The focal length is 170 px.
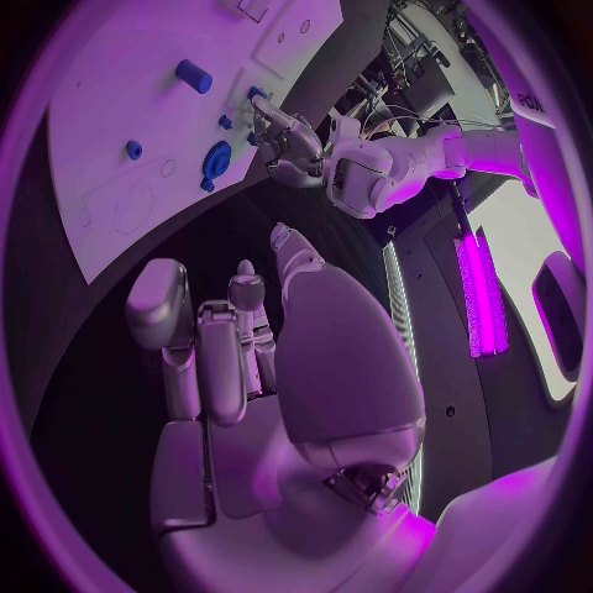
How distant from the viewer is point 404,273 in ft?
6.589

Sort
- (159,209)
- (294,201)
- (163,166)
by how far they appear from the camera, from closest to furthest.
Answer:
(163,166), (159,209), (294,201)

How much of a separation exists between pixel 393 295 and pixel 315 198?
4.713 ft

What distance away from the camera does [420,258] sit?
1.853m

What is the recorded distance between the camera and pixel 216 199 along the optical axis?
0.362 m

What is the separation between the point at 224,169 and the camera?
25.6 centimetres

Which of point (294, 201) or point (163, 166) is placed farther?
point (294, 201)

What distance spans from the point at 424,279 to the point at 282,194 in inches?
71.22

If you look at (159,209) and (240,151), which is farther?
(240,151)

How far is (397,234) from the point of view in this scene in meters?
2.578

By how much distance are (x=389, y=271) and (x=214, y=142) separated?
268.1cm

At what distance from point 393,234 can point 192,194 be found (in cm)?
318.3

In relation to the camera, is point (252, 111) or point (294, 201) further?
point (294, 201)

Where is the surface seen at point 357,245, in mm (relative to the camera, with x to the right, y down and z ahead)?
(807, -504, 1924)

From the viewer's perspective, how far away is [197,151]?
0.189 m

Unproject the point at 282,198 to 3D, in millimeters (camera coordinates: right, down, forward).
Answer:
(-71, -578, 1146)

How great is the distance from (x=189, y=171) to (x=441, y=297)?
6.865 feet

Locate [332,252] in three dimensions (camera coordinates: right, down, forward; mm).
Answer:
(352, -301, 1391)

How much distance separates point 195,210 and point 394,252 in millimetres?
2902

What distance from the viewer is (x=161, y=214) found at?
0.205 metres

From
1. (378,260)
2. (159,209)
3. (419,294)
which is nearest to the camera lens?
(159,209)

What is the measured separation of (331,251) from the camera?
4.543ft

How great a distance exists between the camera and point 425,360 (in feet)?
3.954
